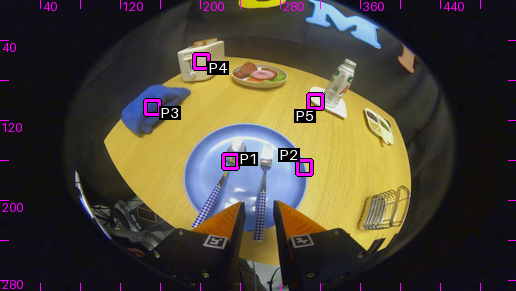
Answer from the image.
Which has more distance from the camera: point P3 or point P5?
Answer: Point P5
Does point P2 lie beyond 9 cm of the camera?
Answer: Yes
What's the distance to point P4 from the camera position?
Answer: ~29.5 cm
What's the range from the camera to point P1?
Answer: ~21.8 cm
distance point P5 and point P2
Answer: ~27.0 cm
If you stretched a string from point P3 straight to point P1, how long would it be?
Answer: ~24.9 cm
